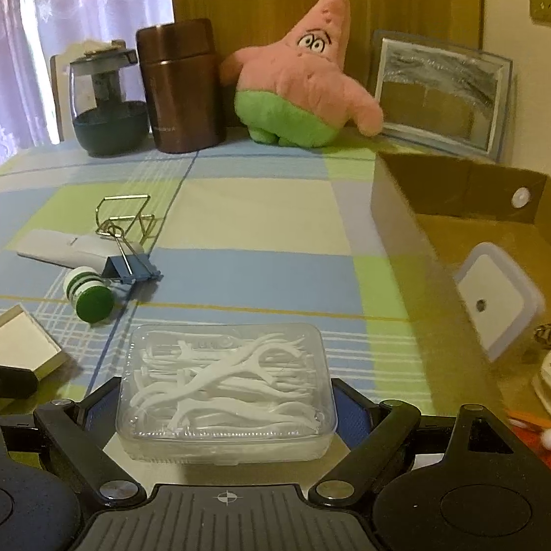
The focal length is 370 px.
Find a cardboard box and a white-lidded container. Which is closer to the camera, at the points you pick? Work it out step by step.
Cardboard box: pixel (434, 206), depth ≈ 31.5 cm
White-lidded container: pixel (226, 395), depth ≈ 12.1 cm
Depths: 12.1 < 31.5
Closer to the camera: white-lidded container
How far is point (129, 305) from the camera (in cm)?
26.9
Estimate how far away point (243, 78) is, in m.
0.443
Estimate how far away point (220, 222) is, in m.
0.345
